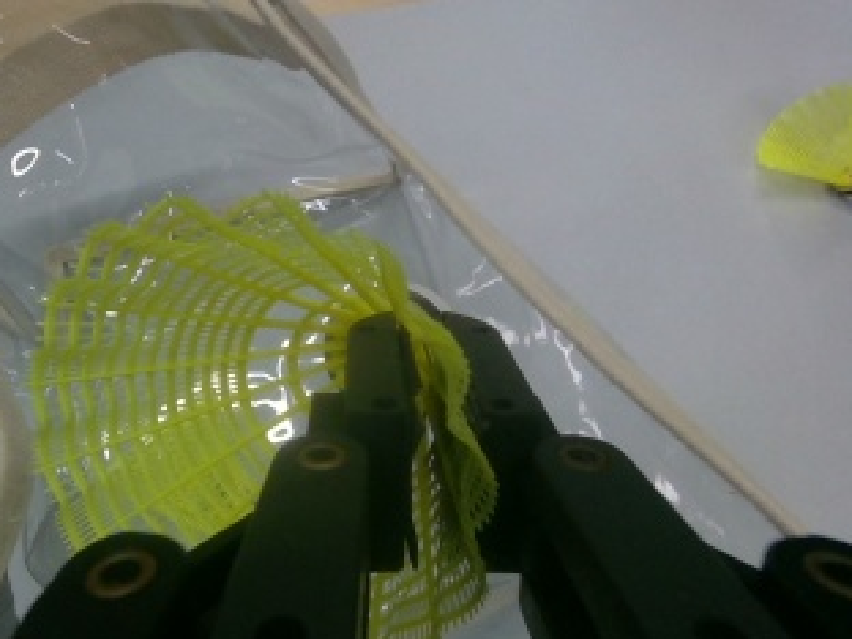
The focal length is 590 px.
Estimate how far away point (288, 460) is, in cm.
7.2
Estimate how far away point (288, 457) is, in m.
0.07
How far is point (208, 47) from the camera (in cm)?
23.3
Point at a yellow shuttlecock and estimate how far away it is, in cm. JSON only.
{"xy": [817, 143], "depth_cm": 38.8}
